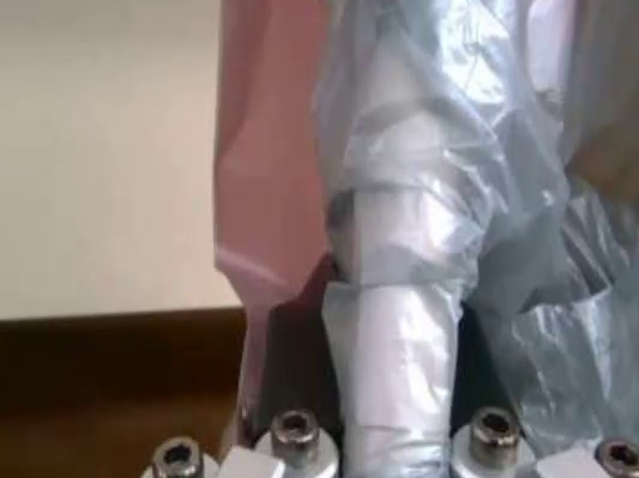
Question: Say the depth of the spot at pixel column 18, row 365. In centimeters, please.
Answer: 57

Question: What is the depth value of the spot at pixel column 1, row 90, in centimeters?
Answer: 23

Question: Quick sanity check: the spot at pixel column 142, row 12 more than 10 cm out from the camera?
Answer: Yes.

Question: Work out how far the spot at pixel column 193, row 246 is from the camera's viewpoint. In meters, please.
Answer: 0.28

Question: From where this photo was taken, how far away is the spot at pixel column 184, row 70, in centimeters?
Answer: 25

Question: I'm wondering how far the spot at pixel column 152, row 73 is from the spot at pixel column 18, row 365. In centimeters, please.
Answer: 42

